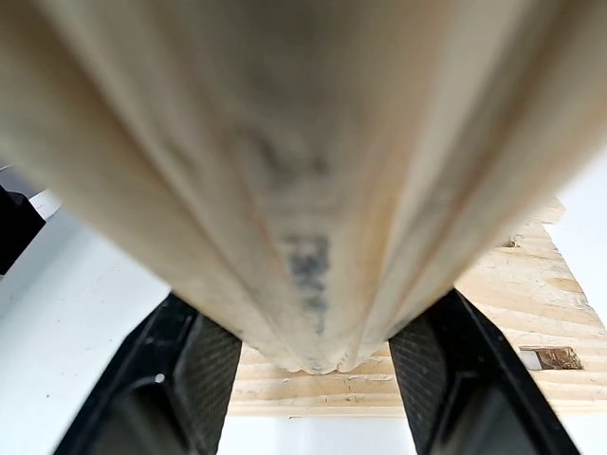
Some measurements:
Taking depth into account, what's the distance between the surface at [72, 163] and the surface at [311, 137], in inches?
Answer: 1.8 in.
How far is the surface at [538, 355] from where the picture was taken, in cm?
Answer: 16.2 cm.
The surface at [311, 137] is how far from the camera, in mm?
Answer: 45 mm.
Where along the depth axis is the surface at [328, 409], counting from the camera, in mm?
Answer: 153 mm.
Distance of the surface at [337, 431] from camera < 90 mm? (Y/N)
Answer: N.
